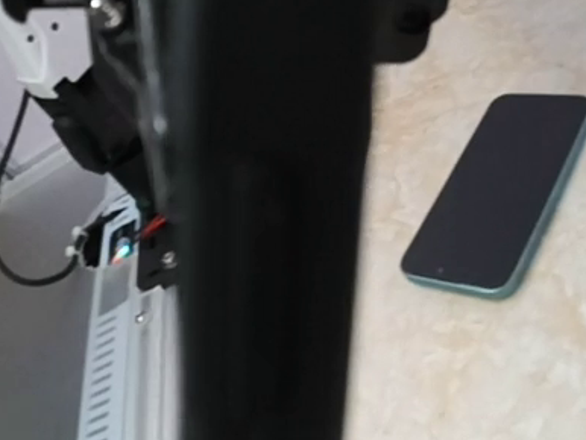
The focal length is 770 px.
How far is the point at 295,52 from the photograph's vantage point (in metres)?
0.040

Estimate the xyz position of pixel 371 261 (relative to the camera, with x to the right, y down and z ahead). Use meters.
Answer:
(0.047, 0.025, 0.468)

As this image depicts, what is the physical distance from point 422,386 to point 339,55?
1.205ft

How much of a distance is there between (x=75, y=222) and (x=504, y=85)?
40.1 centimetres

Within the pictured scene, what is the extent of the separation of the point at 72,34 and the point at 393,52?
37.9 centimetres

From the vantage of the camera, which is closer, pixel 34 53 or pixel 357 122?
pixel 357 122

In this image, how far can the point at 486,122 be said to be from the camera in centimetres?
47.8

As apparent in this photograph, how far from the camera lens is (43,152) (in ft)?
2.712

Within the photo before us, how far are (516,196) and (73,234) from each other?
15.55 inches

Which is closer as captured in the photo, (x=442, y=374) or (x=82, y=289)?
(x=442, y=374)

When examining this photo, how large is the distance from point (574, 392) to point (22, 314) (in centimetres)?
46.4

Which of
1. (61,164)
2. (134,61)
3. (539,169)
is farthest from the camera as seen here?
(61,164)

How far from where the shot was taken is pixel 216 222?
4.3cm

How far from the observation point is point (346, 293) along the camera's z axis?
0.046 m

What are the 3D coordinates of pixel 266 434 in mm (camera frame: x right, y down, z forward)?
(-2, 14, 49)

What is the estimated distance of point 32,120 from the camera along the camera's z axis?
804mm

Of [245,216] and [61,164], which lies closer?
[245,216]

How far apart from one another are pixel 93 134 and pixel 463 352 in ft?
0.969

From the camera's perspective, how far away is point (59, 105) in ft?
1.686

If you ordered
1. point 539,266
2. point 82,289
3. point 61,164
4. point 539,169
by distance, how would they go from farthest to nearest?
point 61,164, point 82,289, point 539,169, point 539,266

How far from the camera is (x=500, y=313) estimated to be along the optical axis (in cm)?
39.3

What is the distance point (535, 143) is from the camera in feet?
1.457

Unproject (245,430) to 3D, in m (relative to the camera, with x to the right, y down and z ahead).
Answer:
(-0.003, 0.013, 0.048)
